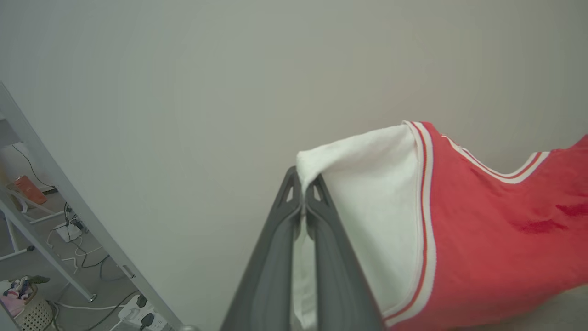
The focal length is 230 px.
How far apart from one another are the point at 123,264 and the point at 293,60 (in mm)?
438

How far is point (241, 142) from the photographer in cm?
31.7

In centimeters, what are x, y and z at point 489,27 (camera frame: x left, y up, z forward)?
(-26.8, 17.8, 29.1)

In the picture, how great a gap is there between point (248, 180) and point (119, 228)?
22.3cm

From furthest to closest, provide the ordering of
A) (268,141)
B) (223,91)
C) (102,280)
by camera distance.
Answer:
(102,280) → (268,141) → (223,91)

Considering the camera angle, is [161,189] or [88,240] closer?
[161,189]

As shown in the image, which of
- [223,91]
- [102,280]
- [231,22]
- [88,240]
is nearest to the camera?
[231,22]

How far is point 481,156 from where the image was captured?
1.230ft

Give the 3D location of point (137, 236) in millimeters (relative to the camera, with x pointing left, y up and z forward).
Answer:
(255, -128, 358)

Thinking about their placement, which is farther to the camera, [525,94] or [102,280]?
[102,280]

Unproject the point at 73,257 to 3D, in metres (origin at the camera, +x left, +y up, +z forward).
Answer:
(1.185, -0.538, 1.149)

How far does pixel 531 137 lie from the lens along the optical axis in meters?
0.370

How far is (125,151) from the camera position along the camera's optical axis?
302 millimetres

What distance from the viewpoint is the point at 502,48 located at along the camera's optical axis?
304 mm

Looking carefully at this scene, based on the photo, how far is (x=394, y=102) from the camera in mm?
318

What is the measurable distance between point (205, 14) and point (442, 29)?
0.297m

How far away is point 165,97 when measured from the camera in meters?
0.281

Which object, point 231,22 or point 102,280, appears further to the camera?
point 102,280

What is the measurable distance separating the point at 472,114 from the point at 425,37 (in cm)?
14.7

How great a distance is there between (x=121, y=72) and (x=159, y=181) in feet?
0.495

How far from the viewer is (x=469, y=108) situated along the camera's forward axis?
33.5 cm

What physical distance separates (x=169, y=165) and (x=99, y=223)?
159 millimetres

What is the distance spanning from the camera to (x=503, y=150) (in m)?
0.373
